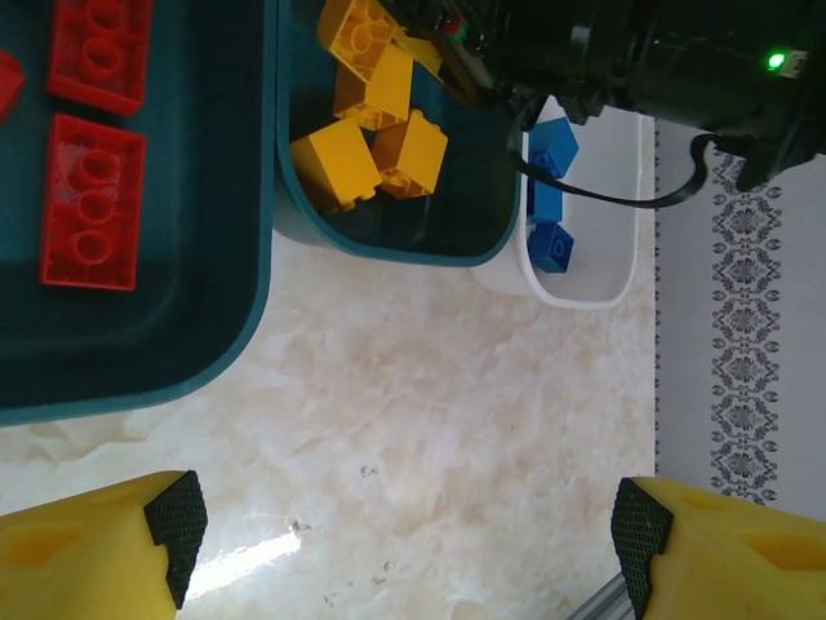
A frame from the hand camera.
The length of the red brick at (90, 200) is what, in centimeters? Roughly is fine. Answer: Probably 6 centimeters.
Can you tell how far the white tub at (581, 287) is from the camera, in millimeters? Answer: It's 401 millimeters away.
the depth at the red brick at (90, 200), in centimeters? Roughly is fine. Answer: Close to 20 centimeters.
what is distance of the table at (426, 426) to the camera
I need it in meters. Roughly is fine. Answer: 0.36 meters or so.
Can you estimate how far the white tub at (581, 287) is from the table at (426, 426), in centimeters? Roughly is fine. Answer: About 17 centimeters apart.
